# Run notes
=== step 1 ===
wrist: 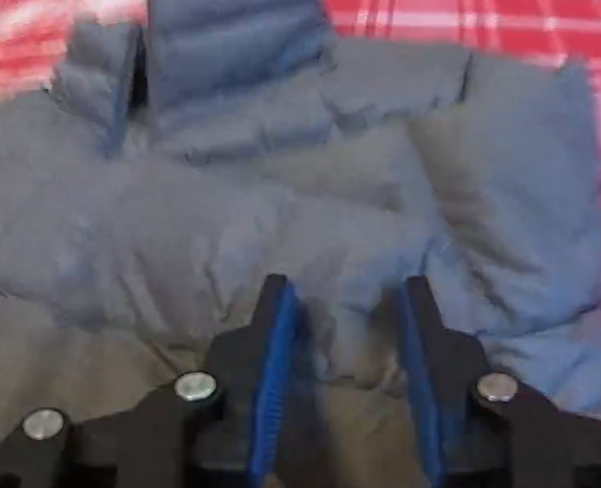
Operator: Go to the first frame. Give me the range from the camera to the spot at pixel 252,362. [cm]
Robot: 9.3 cm
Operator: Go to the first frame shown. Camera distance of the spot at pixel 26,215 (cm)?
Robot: 23.2 cm
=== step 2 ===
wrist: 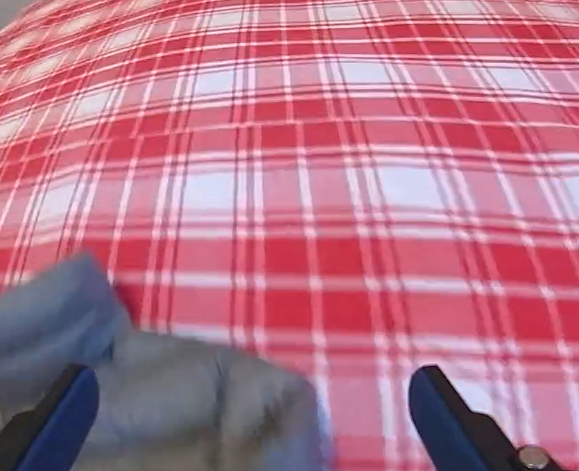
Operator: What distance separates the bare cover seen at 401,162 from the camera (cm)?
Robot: 32.8 cm
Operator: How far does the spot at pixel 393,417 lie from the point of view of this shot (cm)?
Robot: 22.1 cm
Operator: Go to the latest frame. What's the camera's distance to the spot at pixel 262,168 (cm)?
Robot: 34.7 cm
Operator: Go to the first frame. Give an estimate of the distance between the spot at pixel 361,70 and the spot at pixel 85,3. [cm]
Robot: 39.9 cm
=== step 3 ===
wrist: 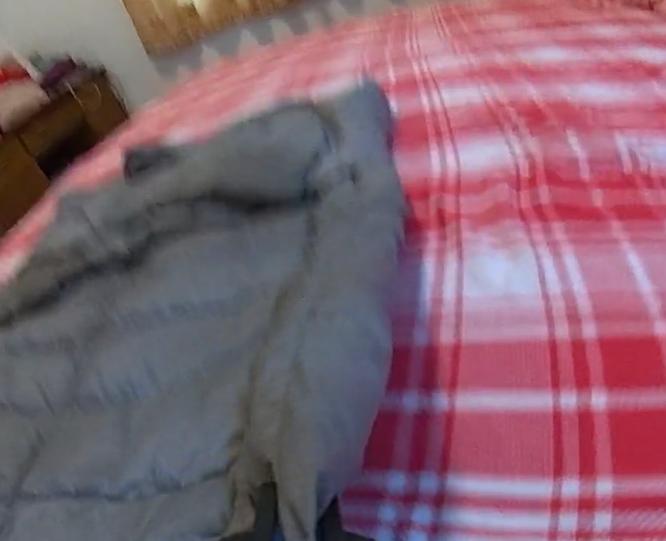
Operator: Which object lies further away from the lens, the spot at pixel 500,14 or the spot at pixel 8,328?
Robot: The spot at pixel 500,14
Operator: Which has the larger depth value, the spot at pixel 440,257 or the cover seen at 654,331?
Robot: The spot at pixel 440,257
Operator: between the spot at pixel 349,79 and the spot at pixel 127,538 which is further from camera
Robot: The spot at pixel 349,79
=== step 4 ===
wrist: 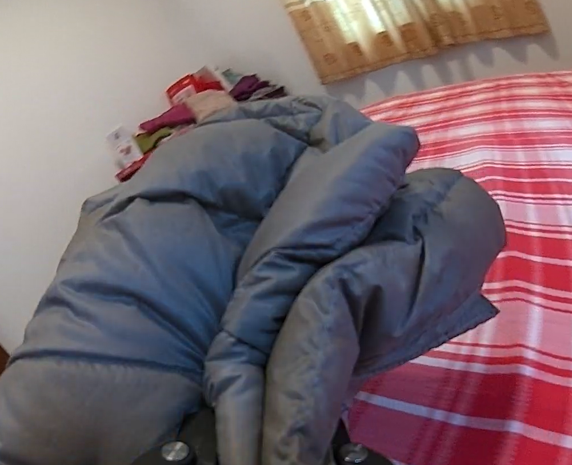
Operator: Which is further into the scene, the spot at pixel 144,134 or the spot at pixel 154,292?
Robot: The spot at pixel 144,134
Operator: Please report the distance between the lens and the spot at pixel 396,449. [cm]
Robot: 16.9 cm
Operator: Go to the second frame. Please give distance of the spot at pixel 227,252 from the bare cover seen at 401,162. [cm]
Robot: 15.3 cm
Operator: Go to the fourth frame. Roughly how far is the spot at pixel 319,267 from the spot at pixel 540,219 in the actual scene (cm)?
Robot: 30.4 cm
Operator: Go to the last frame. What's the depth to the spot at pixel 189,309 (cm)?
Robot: 10.9 cm
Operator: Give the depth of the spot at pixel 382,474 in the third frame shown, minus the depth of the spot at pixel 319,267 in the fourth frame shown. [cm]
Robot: 8.1 cm
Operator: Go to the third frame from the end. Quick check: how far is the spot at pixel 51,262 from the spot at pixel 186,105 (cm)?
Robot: 21.0 cm
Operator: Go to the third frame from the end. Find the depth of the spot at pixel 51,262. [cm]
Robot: 32.8 cm
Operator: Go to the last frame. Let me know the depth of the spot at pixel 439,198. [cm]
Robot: 11.7 cm
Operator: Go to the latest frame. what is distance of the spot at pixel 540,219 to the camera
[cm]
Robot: 28.0 cm
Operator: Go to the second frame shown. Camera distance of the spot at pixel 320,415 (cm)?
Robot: 23.0 cm
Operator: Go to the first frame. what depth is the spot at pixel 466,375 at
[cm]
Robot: 8.6 cm
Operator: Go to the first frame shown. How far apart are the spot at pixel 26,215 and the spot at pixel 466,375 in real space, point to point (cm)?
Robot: 22.6 cm
